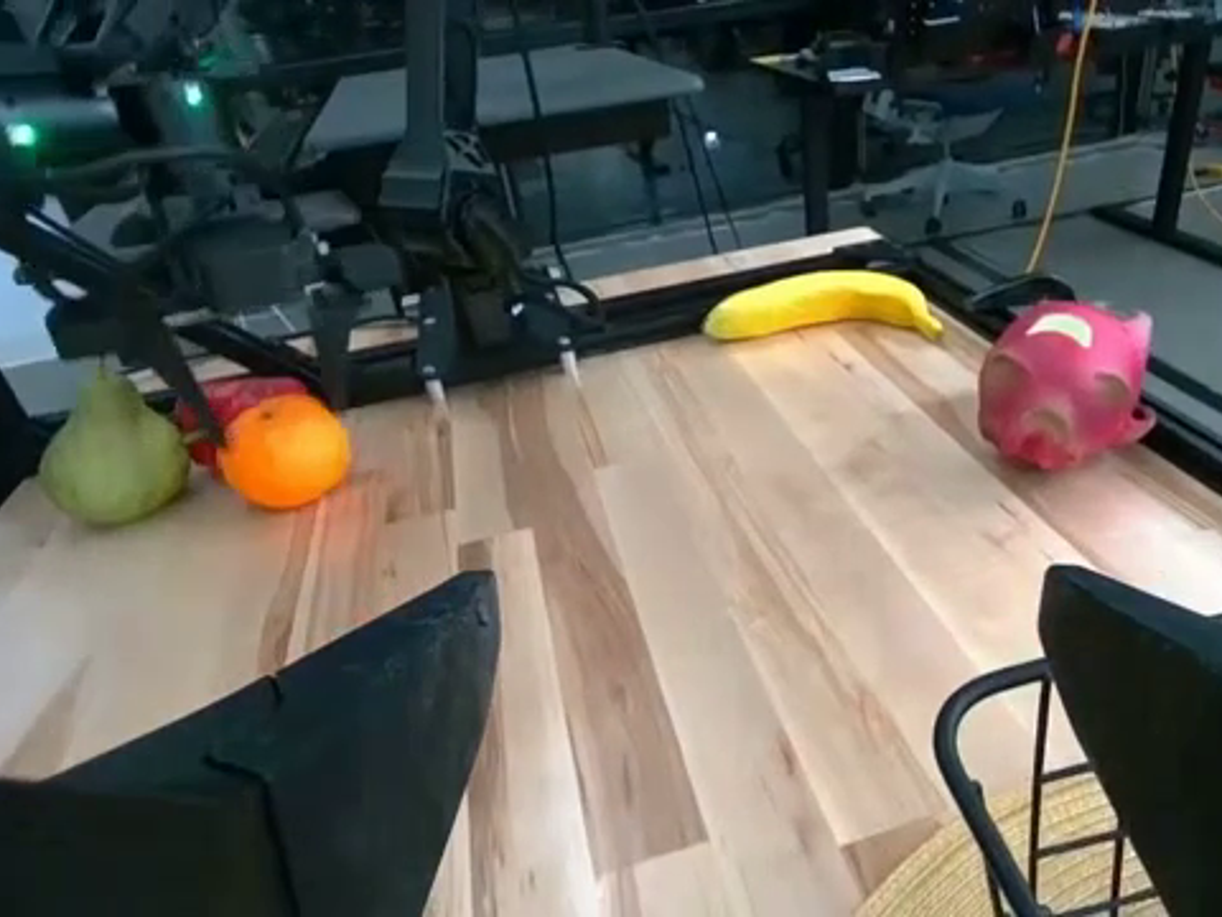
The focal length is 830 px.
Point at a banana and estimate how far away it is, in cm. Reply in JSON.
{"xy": [815, 296], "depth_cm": 67.1}
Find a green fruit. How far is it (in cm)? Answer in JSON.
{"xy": [113, 472], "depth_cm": 50.9}
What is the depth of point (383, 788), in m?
0.075
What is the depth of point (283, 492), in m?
0.510
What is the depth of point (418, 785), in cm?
8.2
